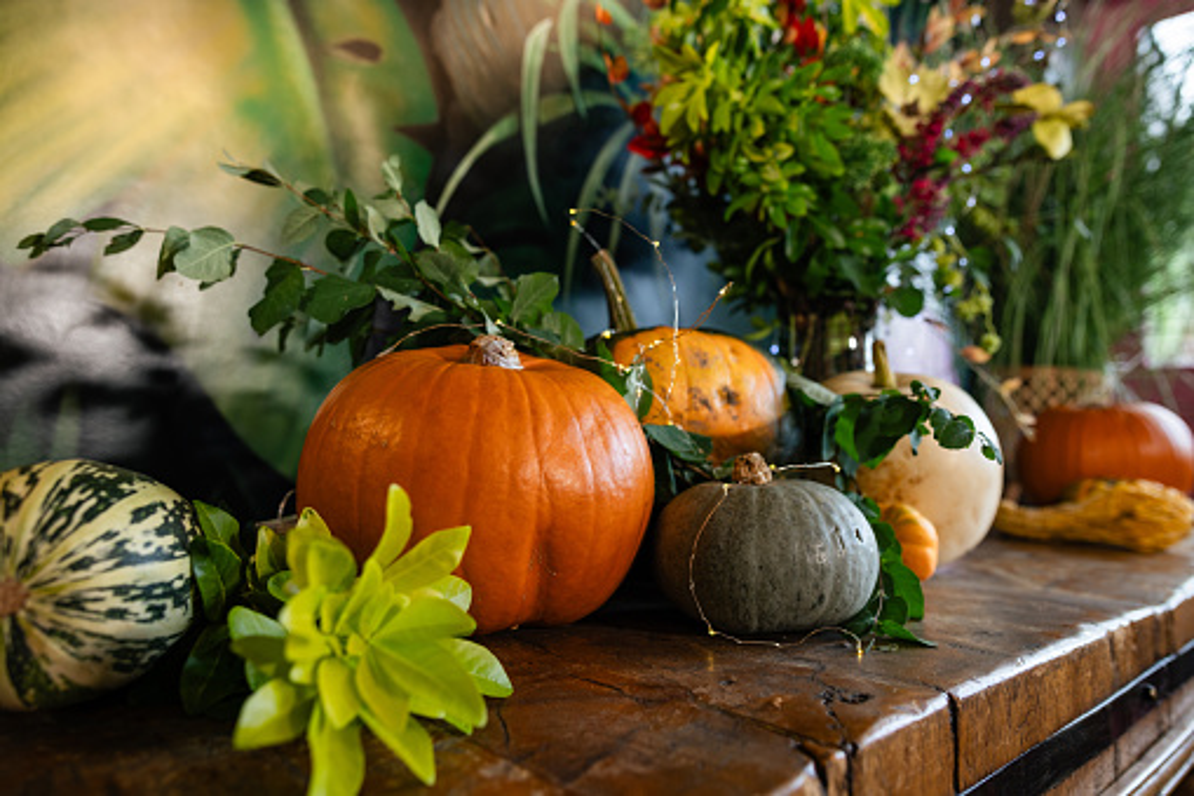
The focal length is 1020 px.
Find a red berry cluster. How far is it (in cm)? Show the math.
Location: (962, 144)
Edges: (897, 233), (1007, 73)
Size in the image = √((1007 - 897)² + (233 - 73)²) = 194 px
True size ≈ 20.9 cm
Distance = focal length · true size / size in the image = 1020 · 20.9 / 194 = 109.9 cm
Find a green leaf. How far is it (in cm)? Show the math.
Location: (432, 682)
Edges: (376, 642), (484, 719)
Size in the image = √((484 - 376)² + (719 - 642)²) = 133 px
True size ≈ 6.6 cm
Distance = focal length · true size / size in the image = 1020 · 6.6 / 133 = 50.6 cm
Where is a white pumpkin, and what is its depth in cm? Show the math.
Location: (932, 463)
Edges: (876, 343), (979, 541)
Size in the image = √((979 - 876)² + (541 - 343)²) = 223 px
True size ≈ 21.8 cm
Distance = focal length · true size / size in the image = 1020 · 21.8 / 223 = 99.7 cm
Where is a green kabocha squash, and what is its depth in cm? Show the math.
Location: (765, 552)
Edges: (657, 543), (878, 564)
Size in the image = √((878 - 657)² + (564 - 543)²) = 222 px
True size ≈ 14.8 cm
Distance = focal length · true size / size in the image = 1020 · 14.8 / 222 = 68.0 cm
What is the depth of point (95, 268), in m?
0.786
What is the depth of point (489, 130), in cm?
103.7
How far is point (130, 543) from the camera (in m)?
0.560
